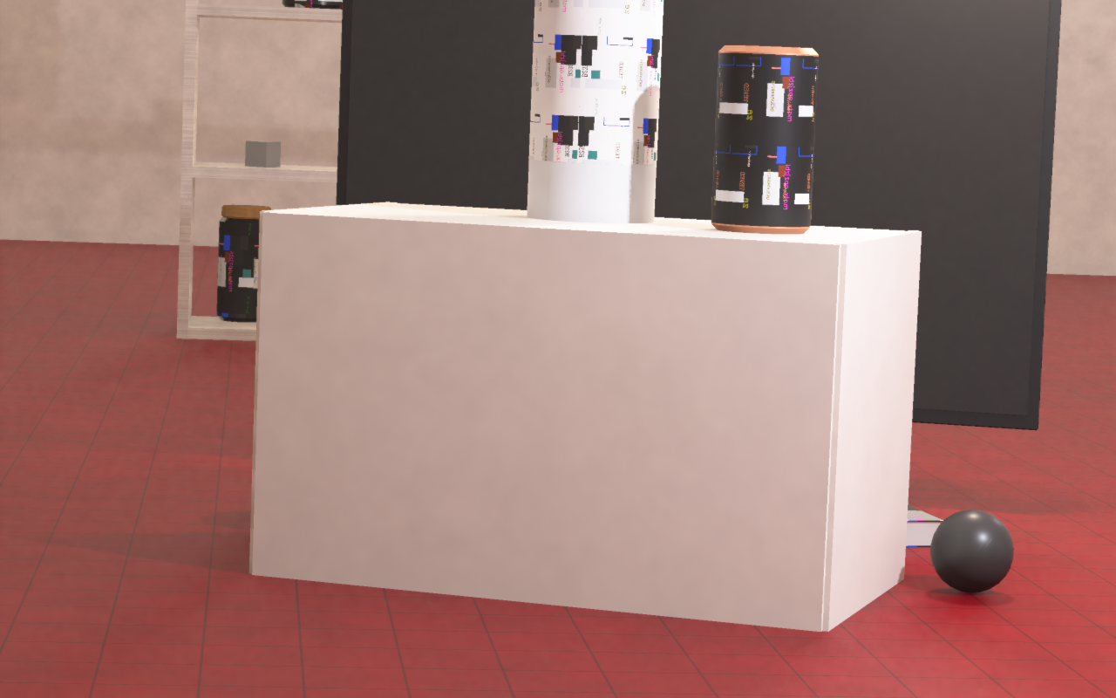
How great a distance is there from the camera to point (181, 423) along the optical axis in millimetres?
2779

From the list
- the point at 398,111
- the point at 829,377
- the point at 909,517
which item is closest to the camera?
the point at 829,377

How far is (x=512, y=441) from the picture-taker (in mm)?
1898

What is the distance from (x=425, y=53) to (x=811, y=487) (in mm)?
769

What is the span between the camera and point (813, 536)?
1.837 metres

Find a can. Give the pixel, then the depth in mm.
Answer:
[765,140], 1907 mm

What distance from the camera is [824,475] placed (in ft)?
6.009

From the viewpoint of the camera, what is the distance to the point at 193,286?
14.778 feet

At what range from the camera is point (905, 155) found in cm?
238.6

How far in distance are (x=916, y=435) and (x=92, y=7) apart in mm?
2919

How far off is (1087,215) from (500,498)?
395.4 centimetres

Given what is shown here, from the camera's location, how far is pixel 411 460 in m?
1.922

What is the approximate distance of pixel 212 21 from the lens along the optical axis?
548.7 centimetres

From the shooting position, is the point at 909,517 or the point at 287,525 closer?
the point at 287,525

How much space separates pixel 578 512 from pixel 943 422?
59.5 cm

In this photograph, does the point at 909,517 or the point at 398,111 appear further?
the point at 398,111

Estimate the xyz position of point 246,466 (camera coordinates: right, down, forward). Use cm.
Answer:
(-26.6, 10.0, 249.9)

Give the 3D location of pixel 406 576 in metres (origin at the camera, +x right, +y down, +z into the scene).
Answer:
(-0.100, 0.150, 1.929)
